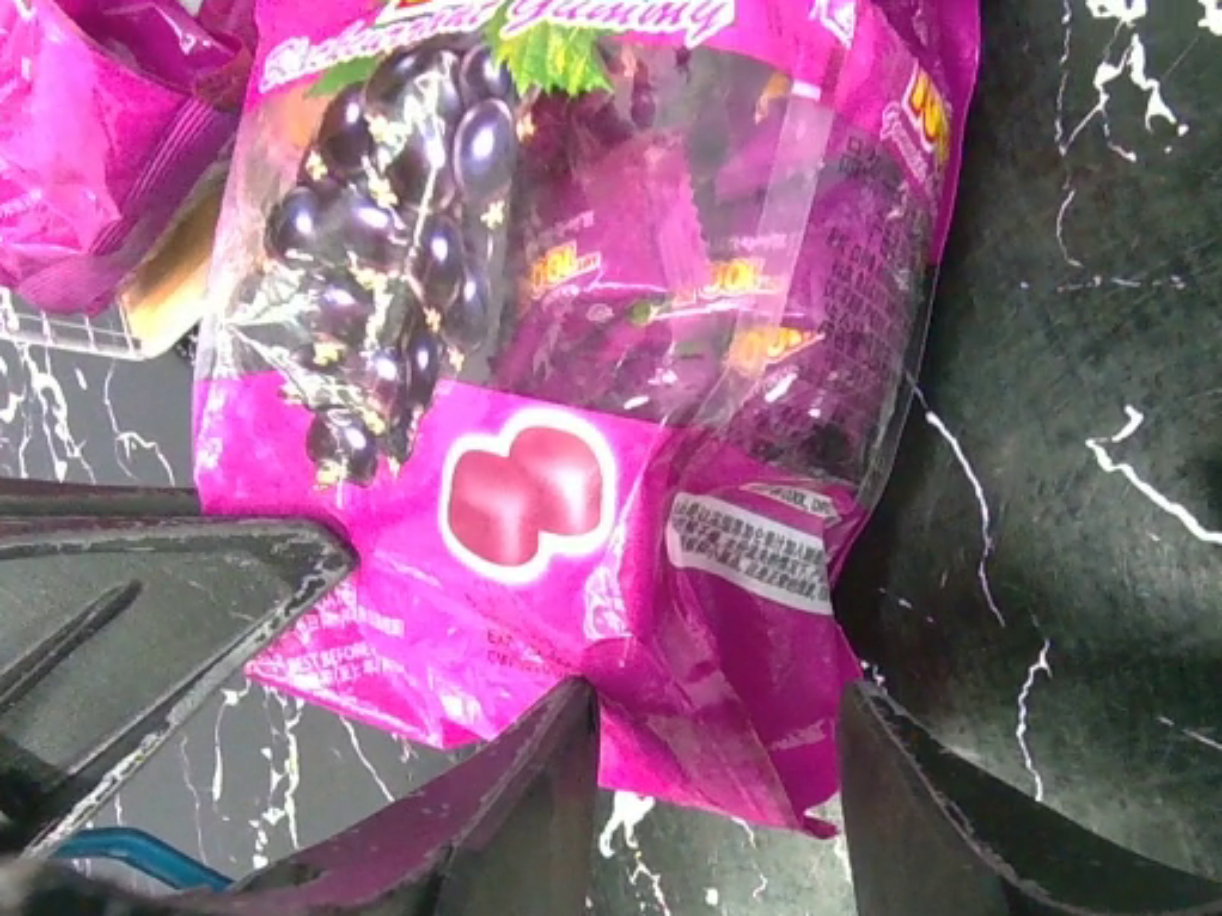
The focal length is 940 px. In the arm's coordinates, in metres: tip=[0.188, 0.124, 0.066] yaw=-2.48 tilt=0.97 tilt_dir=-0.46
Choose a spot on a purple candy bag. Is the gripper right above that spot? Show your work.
Purple candy bag: pixel (575, 271)
Where the gripper would land: (708, 704)
Gap right in the image ≈ -0.006 m
Gap up in the image ≈ 0.063 m
Image right, in the arm's axes = (cos(yaw), sin(yaw)) = (cos(-2.48), sin(-2.48)) = (-0.789, -0.614)
Image up, in the arm's axes = (-sin(yaw), cos(yaw)) = (0.614, -0.789)
Move = gap right · image right + gap up · image up = -0.006 · (-0.789, -0.614) + 0.063 · (0.614, -0.789) = (0.043, -0.046) m
Target = tip + move = (0.188, 0.124) + (0.043, -0.046) = (0.231, 0.078) m
Distance to move = √(0.043² + (-0.046)²) = 0.063 m
Lined up (within 0.02 m)? 0.063 ≥ 0.02, so no
